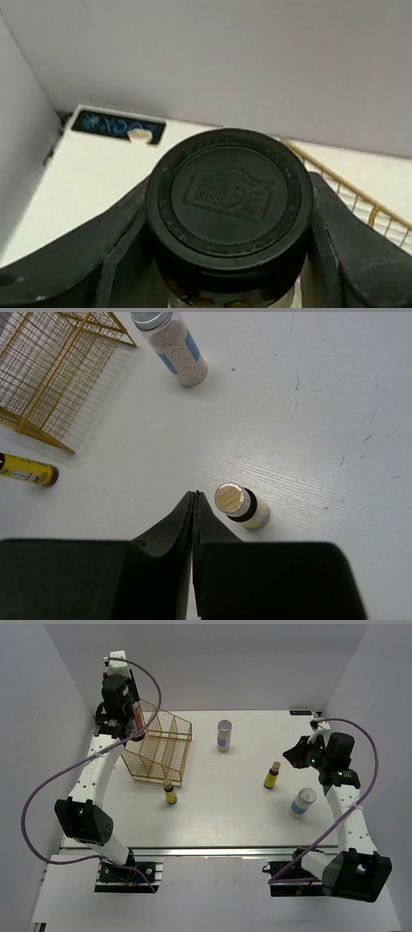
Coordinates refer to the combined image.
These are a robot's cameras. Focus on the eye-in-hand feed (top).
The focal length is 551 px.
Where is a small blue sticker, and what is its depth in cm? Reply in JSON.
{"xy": [112, 125], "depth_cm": 64.4}
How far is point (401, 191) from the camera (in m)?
0.584
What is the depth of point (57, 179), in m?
0.604
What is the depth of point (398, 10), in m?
0.447
